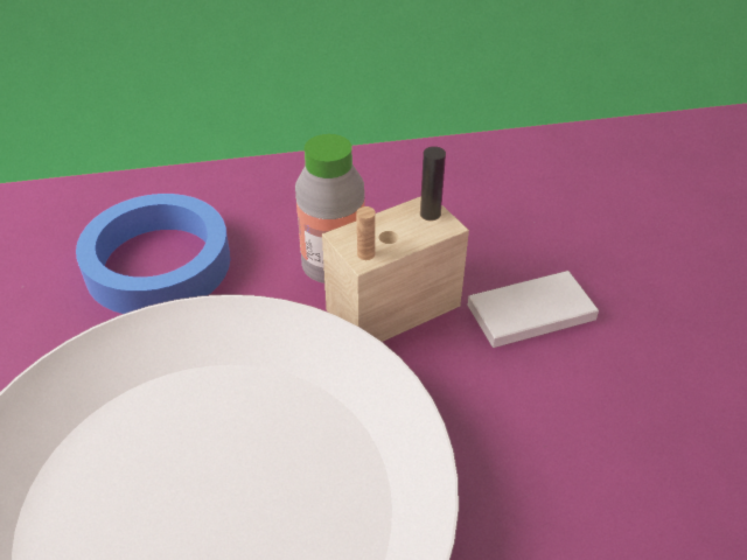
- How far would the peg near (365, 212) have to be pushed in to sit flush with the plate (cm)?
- around 3 cm
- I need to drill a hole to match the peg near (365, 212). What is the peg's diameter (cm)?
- around 1 cm
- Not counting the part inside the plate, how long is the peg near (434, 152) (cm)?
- around 5 cm
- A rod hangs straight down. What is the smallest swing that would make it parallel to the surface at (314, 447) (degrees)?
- around 90°
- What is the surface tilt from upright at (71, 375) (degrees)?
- around 47°
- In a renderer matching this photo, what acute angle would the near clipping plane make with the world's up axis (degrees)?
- around 44°
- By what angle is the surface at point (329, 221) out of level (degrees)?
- around 89°
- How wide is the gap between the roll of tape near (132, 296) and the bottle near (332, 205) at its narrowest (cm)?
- around 5 cm
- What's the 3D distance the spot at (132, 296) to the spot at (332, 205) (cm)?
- around 14 cm
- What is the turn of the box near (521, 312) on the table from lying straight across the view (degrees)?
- around 19°
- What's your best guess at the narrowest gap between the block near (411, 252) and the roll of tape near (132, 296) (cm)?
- around 8 cm
